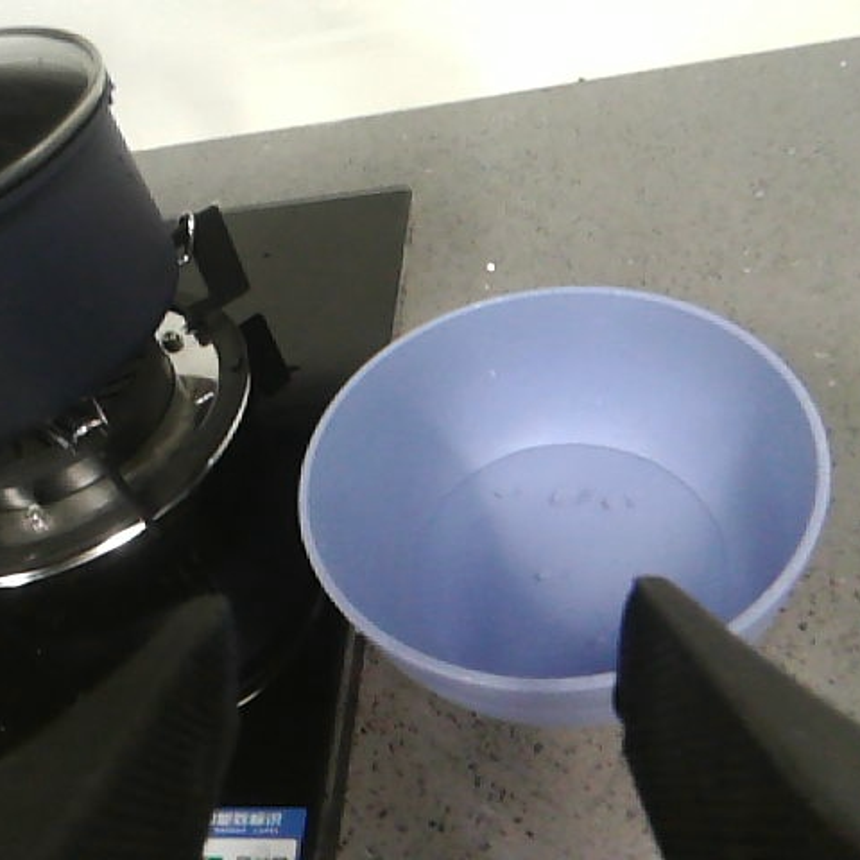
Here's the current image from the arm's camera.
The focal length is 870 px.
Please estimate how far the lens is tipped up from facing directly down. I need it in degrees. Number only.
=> 44
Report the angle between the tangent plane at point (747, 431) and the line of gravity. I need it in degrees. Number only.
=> 14
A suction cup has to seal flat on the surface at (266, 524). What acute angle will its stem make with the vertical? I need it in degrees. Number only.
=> 0
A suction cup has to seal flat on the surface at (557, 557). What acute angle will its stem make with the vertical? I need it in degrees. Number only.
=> 2
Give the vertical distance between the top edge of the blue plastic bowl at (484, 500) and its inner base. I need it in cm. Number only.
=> 6.6
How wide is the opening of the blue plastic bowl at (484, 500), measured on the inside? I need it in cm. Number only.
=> 14.5
